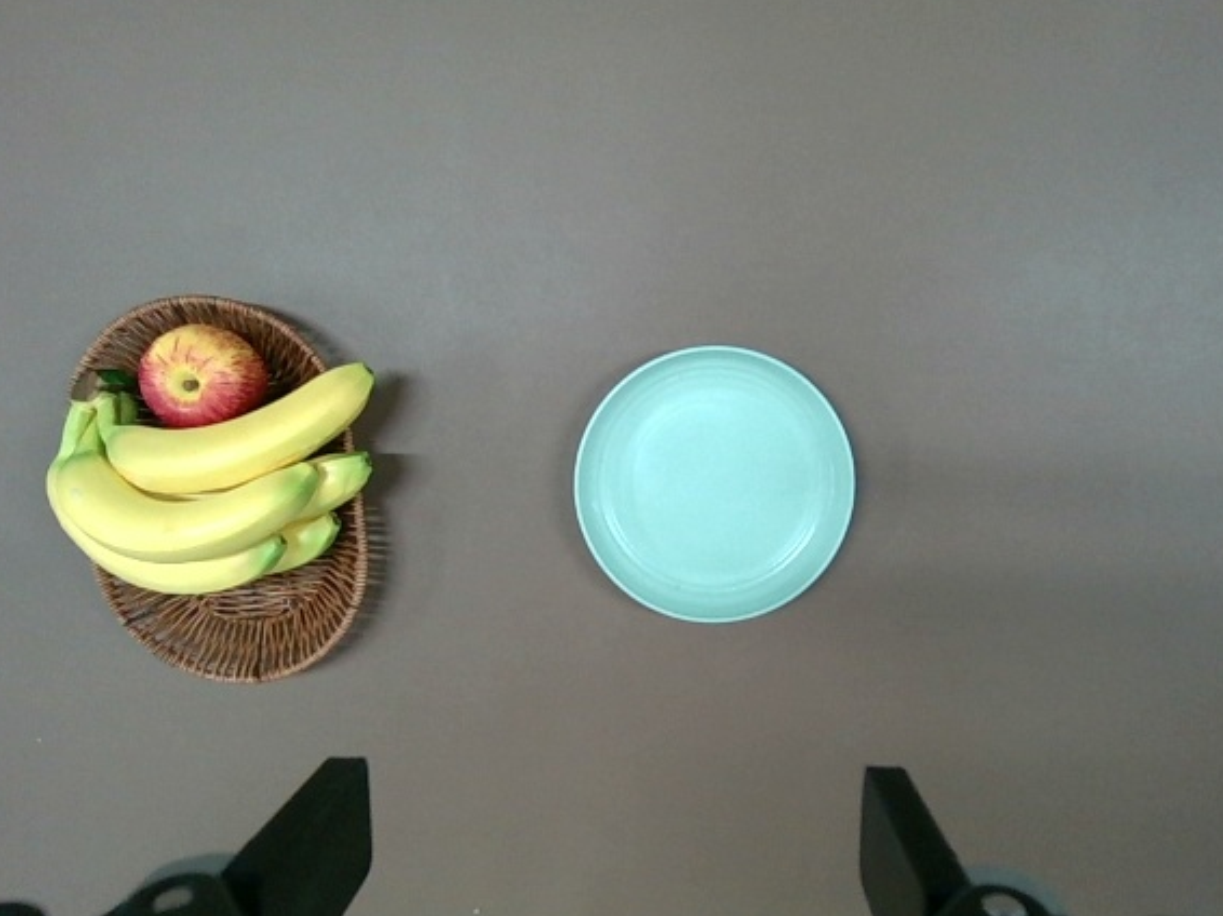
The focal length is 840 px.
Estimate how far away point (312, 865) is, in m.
0.126
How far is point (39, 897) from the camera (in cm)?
68.2
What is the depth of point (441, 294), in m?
0.601
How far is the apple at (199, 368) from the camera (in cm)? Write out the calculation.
Actual size: about 6.5 cm
Edges: (187, 324), (215, 421)
Apparent size = sqrt((215 - 187)^2 + (421 - 324)^2) = 101 px
Distance = focal length * actual size / apparent size = 840 * 6.5 / 101 = 54.1 cm
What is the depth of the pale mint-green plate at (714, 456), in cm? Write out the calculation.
Actual size: about 19.8 cm
Edges: (575, 483), (854, 483)
Apparent size = 854 - 575 = 279 px
Distance = focal length * actual size / apparent size = 840 * 19.8 / 279 = 59.6 cm
